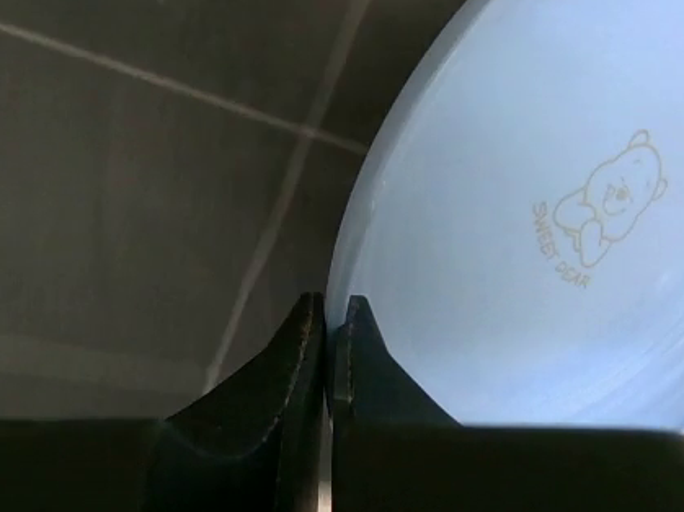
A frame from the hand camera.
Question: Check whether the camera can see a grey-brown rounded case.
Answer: Nope

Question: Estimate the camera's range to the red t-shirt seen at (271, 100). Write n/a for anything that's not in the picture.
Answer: n/a

Question: Depth of the blue plate seen at (608, 203) from the viewer? Write n/a for anything that's not in the picture.
Answer: 17.9 cm

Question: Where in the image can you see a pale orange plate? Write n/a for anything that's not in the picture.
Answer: n/a

